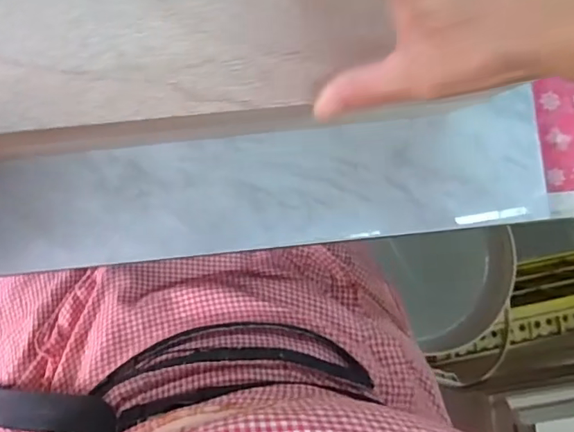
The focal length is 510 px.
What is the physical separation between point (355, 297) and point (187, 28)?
26.8cm

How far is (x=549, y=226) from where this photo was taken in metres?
1.17

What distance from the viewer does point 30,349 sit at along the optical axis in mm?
388

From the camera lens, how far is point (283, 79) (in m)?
0.28

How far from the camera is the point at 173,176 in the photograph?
1.157 ft

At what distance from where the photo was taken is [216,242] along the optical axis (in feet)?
1.19

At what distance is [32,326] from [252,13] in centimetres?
30.2

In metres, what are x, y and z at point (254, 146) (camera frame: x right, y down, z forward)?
(-0.024, -0.050, 0.361)

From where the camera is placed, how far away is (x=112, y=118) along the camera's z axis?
25.8 centimetres

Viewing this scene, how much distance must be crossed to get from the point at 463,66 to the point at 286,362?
217 millimetres

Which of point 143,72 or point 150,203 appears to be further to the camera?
point 150,203

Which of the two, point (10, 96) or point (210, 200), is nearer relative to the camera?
point (10, 96)

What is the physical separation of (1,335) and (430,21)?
0.41 m

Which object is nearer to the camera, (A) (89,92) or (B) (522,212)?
(A) (89,92)

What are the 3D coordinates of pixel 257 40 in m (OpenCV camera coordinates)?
(-0.017, -0.097, 0.276)

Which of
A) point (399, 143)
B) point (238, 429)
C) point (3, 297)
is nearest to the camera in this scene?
point (238, 429)

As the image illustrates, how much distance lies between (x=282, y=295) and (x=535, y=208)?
20.4 cm

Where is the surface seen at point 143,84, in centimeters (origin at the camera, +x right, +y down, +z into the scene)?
(-7.7, -7.1, 26.2)

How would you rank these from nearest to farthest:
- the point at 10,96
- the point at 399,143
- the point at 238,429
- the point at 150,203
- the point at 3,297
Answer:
1. the point at 238,429
2. the point at 10,96
3. the point at 150,203
4. the point at 399,143
5. the point at 3,297

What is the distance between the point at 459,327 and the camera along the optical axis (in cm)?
78.7

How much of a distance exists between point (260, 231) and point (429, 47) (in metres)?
0.18

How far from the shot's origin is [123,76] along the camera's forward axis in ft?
0.85

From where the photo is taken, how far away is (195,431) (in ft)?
0.68
